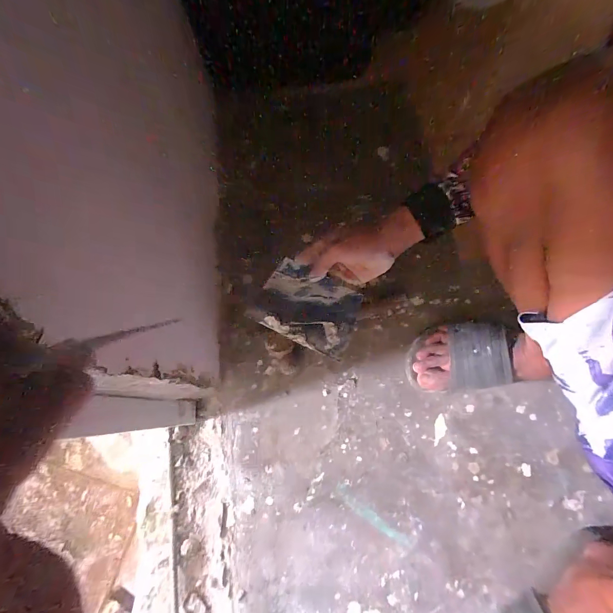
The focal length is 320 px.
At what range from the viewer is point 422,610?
1.486 ft

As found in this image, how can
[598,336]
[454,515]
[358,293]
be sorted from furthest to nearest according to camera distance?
[454,515]
[358,293]
[598,336]

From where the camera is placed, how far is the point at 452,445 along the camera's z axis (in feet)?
1.695

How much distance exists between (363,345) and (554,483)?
1.181 feet

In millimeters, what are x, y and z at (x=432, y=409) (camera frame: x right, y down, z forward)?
(213, 175, 536)

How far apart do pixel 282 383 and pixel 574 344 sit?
0.402 metres

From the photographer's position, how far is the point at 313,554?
47.6 cm

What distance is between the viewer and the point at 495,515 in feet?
1.590

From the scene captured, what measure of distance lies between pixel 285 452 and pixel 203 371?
7.48 inches

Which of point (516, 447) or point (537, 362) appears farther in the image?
point (516, 447)

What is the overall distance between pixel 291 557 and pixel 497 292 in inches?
21.82

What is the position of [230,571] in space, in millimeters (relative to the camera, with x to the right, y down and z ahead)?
(-113, 395, 471)

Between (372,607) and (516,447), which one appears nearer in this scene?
(372,607)

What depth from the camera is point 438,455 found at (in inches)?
20.24

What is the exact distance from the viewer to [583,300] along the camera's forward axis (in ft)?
0.883

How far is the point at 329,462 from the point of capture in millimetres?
512

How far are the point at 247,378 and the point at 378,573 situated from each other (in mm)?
351

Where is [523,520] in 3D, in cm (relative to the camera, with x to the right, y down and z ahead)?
(33.0, 32.5, 48.2)

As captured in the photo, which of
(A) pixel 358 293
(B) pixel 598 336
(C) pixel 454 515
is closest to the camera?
(B) pixel 598 336

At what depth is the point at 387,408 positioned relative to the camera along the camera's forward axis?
21.10 inches

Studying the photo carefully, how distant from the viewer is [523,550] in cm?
46.9

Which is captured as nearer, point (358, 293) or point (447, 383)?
point (358, 293)

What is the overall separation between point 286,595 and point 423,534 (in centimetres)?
22.1
